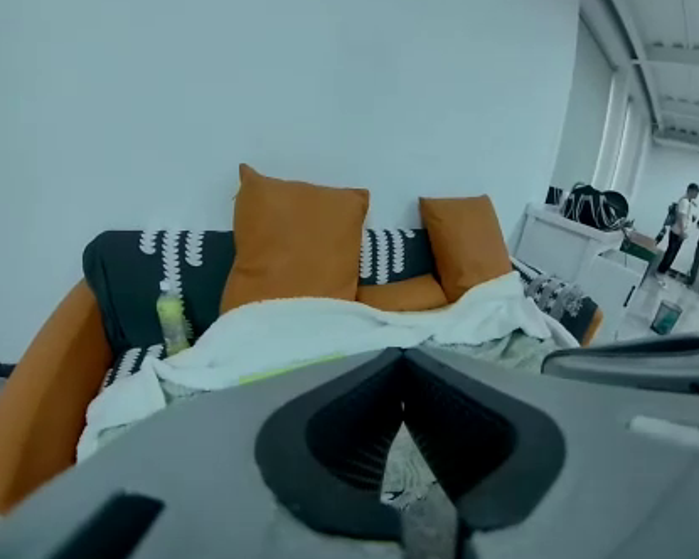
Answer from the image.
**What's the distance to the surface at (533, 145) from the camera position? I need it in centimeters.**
104.9cm

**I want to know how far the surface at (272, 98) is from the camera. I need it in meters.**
0.602m

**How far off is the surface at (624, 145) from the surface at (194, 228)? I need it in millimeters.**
4599mm

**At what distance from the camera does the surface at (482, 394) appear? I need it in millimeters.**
70mm

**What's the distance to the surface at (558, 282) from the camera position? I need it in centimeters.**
86.4cm

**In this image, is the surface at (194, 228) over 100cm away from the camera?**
No

